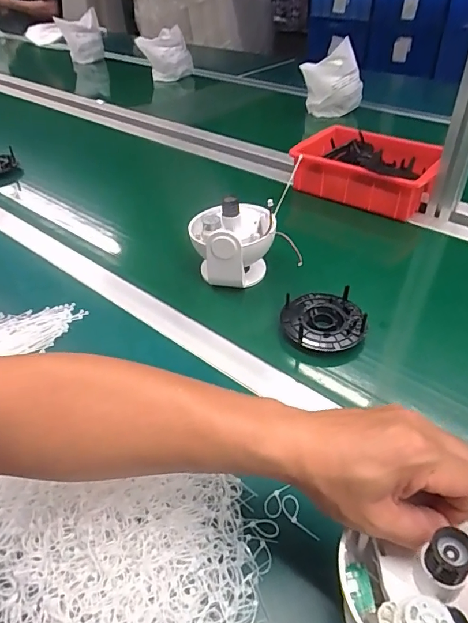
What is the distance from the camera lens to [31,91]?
1.428m

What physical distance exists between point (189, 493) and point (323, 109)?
3.654 feet

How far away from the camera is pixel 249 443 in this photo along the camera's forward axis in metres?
0.286

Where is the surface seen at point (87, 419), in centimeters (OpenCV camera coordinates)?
(-9.2, 6.8, 28.2)

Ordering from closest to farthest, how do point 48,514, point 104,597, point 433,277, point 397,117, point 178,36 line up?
point 104,597
point 48,514
point 433,277
point 397,117
point 178,36

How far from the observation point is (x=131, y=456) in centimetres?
29.4

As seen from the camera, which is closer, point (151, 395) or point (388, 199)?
point (151, 395)

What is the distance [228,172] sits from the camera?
1.061 metres

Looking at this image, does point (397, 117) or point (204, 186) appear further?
point (397, 117)

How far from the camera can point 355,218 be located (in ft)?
2.654

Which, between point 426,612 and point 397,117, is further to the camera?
point 397,117

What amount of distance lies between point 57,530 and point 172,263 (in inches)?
34.89

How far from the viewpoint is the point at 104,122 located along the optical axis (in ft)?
4.059

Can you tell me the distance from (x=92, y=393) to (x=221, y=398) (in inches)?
3.35

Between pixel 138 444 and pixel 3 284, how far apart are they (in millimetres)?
458

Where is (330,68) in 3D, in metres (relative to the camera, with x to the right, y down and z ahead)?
(0.246, -0.617, 1.139)

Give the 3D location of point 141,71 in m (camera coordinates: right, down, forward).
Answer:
(-0.368, -0.958, 1.784)

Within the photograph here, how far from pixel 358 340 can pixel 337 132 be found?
0.545 metres

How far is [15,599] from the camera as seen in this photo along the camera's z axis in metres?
0.321

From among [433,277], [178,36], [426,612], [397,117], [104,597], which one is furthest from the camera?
[178,36]

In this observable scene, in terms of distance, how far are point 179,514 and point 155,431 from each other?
4.19 inches

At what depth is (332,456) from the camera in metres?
0.275

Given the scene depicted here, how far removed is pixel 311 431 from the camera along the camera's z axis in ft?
0.950
